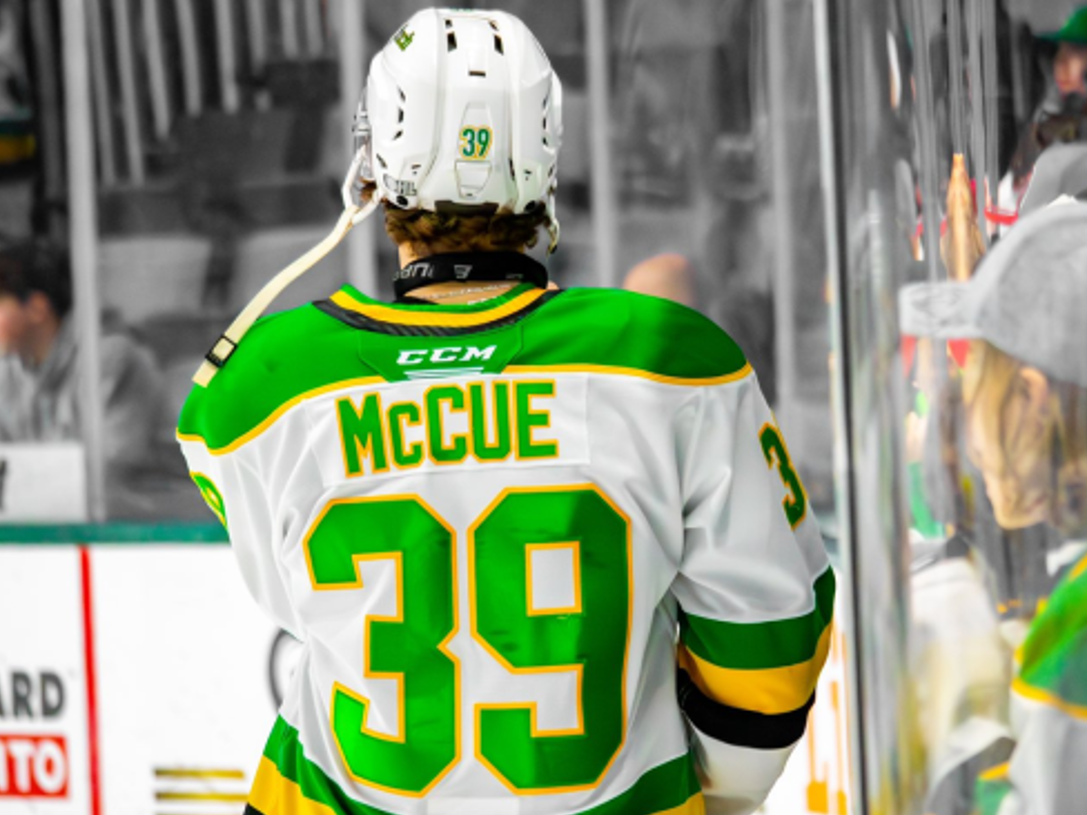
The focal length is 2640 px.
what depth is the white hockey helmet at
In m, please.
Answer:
3.04 m
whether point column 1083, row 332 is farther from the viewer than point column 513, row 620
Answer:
no
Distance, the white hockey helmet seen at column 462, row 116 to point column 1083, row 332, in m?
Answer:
1.00 m
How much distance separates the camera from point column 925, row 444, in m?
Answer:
2.42 m
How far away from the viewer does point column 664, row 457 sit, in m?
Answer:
2.95 m
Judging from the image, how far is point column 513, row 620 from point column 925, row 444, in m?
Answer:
0.68 m
